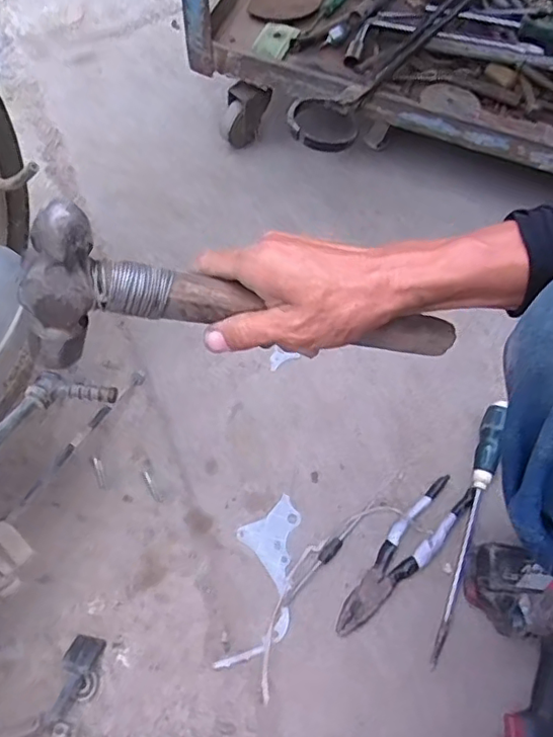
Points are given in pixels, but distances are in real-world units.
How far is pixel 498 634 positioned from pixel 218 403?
14.99 inches

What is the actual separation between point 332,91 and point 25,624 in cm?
70.4

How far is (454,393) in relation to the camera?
0.69 metres

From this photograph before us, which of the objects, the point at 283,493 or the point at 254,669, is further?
the point at 283,493

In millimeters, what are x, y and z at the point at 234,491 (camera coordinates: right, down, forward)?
(-46, 135, 644)

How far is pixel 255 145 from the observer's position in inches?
33.28

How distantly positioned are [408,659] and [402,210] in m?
0.56

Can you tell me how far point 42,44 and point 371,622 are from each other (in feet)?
3.18

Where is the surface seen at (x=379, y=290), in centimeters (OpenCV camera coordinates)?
(6.5, -5.0, 37.0)

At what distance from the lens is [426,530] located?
2.049 ft

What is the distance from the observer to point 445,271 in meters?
0.37

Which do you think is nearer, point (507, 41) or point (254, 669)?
point (254, 669)

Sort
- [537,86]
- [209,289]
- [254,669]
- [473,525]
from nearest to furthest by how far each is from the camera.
[209,289], [254,669], [473,525], [537,86]

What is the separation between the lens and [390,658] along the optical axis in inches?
22.86

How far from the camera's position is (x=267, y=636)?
22.74 inches

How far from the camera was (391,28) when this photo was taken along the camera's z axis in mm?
806

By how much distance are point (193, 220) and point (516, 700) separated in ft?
2.18

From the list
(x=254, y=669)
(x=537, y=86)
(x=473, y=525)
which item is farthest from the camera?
(x=537, y=86)

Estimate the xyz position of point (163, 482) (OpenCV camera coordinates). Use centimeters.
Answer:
(-12.5, 12.6, 64.8)

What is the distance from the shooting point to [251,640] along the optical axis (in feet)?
1.89

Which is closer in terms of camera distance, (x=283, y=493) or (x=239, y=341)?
(x=239, y=341)

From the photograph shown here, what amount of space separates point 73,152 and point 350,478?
599mm

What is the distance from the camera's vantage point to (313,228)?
2.647ft
